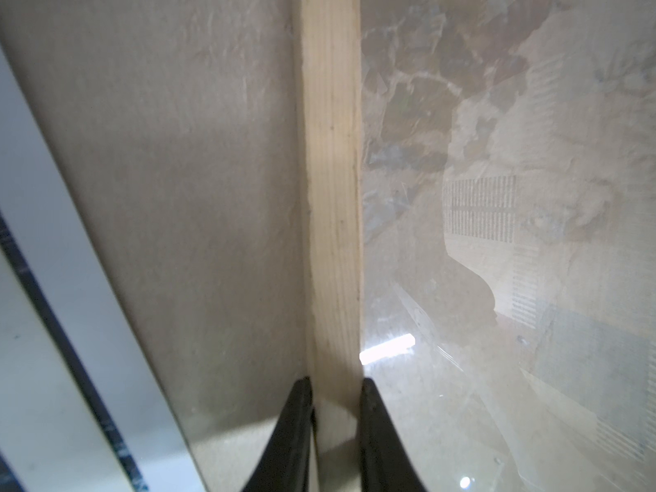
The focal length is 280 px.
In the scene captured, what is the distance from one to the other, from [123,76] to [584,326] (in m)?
0.20

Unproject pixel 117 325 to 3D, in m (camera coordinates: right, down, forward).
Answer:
(-0.064, 0.023, 0.086)

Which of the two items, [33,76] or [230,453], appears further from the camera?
[230,453]

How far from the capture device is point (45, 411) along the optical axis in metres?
0.09

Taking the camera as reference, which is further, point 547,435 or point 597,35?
point 547,435

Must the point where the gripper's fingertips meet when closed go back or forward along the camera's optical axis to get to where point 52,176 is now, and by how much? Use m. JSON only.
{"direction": "back", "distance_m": 0.019}

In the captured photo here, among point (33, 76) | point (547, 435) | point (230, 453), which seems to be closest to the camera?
point (33, 76)

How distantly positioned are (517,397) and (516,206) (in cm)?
7.9

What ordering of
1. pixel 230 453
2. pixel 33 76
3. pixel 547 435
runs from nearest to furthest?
pixel 33 76
pixel 230 453
pixel 547 435

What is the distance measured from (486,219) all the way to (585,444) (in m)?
0.12

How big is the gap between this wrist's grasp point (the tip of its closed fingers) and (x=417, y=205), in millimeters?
70

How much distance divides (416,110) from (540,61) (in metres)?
0.05

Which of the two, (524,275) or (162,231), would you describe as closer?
(162,231)

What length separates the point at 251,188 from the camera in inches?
3.46

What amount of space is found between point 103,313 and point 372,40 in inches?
4.56

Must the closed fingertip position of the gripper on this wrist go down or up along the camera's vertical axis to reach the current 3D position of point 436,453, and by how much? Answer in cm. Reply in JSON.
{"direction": "down", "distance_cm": 3.4}

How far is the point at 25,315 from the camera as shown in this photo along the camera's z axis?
0.265 feet

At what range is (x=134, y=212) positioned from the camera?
0.273 ft

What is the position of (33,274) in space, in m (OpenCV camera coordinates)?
(-0.083, 0.008, 0.080)

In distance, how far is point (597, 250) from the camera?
11.8 cm

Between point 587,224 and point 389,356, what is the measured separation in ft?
0.33

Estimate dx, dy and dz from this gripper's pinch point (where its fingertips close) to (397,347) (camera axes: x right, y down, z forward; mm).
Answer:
(25, -12, 11)

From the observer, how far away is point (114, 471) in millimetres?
92

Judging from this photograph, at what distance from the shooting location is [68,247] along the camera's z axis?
0.264 feet

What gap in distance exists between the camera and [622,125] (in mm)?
111

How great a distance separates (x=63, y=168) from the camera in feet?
0.26

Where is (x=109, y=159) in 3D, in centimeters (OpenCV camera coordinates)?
(-6.3, -2.3, 8.0)
